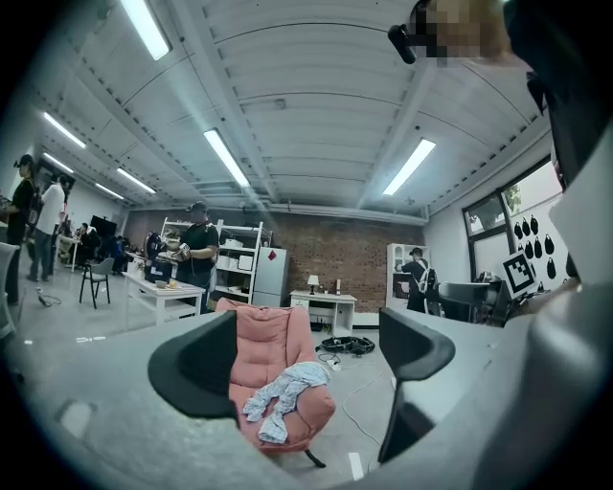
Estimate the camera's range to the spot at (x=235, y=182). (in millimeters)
2814 mm.
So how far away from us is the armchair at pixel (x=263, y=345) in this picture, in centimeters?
78.7 cm.
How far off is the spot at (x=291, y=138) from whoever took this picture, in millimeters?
1752 mm.
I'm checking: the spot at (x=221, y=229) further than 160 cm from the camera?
Yes.
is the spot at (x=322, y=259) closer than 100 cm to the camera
No.
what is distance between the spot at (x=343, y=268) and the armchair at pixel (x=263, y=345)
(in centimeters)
252.1 cm.
